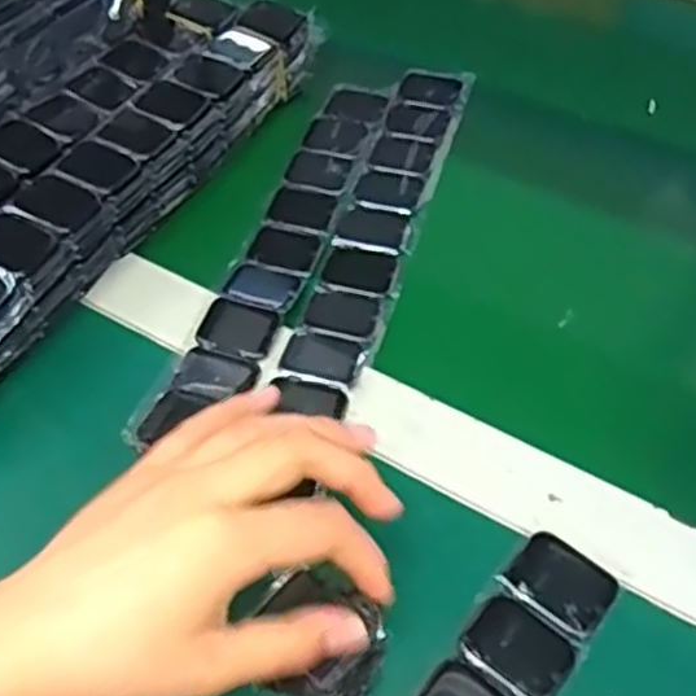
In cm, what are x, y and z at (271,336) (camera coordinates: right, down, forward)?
(-4.0, -0.6, 43.6)

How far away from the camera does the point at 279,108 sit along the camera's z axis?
0.56 metres

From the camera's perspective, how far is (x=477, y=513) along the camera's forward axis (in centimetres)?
38.2

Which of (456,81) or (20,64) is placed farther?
(456,81)

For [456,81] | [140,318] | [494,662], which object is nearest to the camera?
[494,662]

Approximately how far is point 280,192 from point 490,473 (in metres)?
0.21

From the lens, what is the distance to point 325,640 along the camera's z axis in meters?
0.31

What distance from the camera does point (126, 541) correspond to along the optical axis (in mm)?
286

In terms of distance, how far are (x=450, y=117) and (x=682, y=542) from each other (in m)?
0.30

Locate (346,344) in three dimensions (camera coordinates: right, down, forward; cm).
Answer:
(-0.2, -0.2, 44.1)

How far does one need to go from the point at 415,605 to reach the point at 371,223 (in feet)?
0.74

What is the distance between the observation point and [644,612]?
0.36 meters

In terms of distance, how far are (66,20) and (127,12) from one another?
5.3cm

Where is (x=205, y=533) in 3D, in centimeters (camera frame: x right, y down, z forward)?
(-4.8, 6.0, 28.2)

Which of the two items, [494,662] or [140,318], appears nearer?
[494,662]

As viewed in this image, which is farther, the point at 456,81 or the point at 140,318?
the point at 456,81

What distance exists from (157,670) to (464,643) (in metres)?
0.13

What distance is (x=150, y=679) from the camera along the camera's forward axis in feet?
0.93

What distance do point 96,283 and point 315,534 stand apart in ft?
0.75

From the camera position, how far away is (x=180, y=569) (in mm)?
280

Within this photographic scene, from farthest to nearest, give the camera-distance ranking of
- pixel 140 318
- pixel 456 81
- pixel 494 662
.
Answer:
1. pixel 456 81
2. pixel 140 318
3. pixel 494 662

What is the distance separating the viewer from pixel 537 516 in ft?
1.25

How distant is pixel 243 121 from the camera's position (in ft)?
1.71
